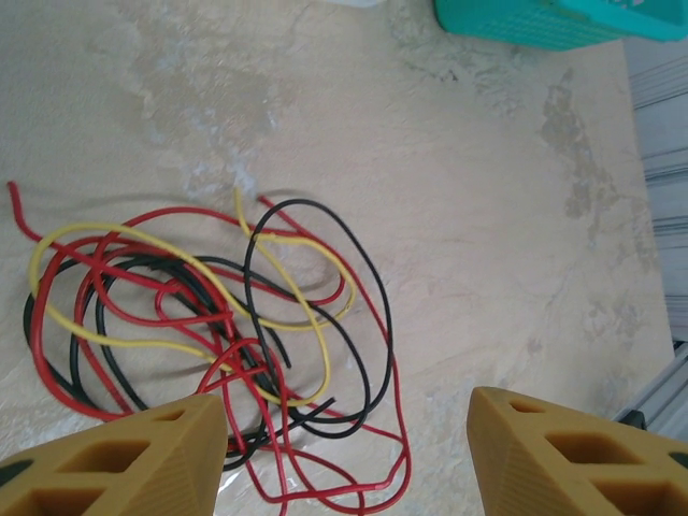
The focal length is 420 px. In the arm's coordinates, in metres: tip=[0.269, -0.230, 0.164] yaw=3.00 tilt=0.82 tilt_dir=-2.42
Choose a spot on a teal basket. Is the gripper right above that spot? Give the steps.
Teal basket: pixel (543, 24)
Going straight down, the gripper lands at: (176, 352)
Offset right in the picture ≈ 0.243 m
Offset up in the picture ≈ 0.248 m
Picture right, in the arm's axes = (cos(yaw), sin(yaw)) = (cos(3.00), sin(3.00)) = (-0.990, 0.141)
Picture up, in the arm's axes = (-sin(yaw), cos(yaw)) = (-0.141, -0.990)
Move = offset right * picture right + offset up * picture up = 0.243 * (-0.990, 0.141) + 0.248 * (-0.141, -0.990) = (-0.276, -0.211) m
New position = tip + move = (0.269, -0.230) + (-0.276, -0.211) = (-0.007, -0.441) m
Distance to move = sqrt((-0.276)^2 + (-0.211)^2) = 0.347 m
Lined up (within 0.02 m)? 0.347 >= 0.02, so no
